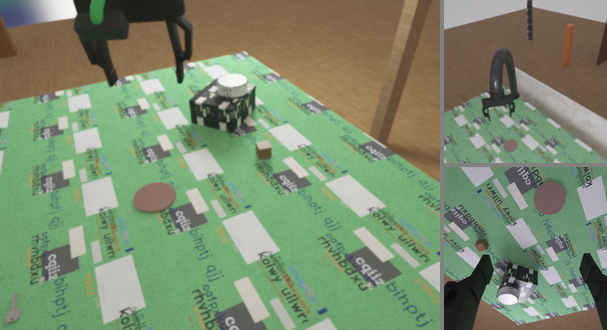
deeper object, the box near (520, 280) vs the coaster near (550, 198): The box.
camera-to-cube near (481, 245) distance: 43.9 cm.
more remote of the spot at pixel (546, 326) and the can near (508, 295): The spot at pixel (546, 326).
sensor-to-spot at pixel (444, 186) distance: 36.4 cm.
the spot at pixel (581, 208) depth value: 36.0 cm.
the spot at pixel (529, 261) depth estimate: 50.7 cm.
